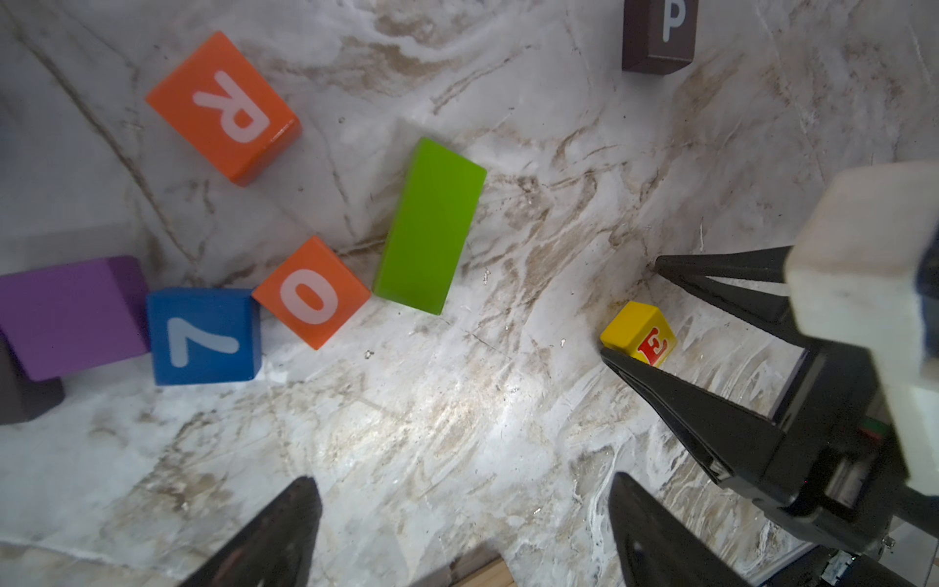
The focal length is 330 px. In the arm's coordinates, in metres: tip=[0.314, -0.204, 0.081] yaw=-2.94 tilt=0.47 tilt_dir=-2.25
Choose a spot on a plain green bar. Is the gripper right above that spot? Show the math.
Plain green bar: at (429, 226)
Going straight down, the gripper lands at: (413, 390)
Gap right in the picture ≈ 0.005 m
Gap up in the picture ≈ 0.071 m
Picture right, in the arm's axes = (cos(yaw), sin(yaw)) = (cos(-2.94), sin(-2.94)) = (-0.980, -0.200)
Picture up, in the arm's axes = (-sin(yaw), cos(yaw)) = (0.200, -0.980)
Move = gap right × picture right + gap up × picture up = 0.005 × (-0.980, -0.200) + 0.071 × (0.200, -0.980) = (0.009, -0.071) m
New position = tip + move = (0.314, -0.204) + (0.009, -0.071) = (0.323, -0.275) m
Length of the move = √(0.009² + (-0.071)²) = 0.072 m
Lined up (within 0.02 m)? 0.072 ≥ 0.02, so no
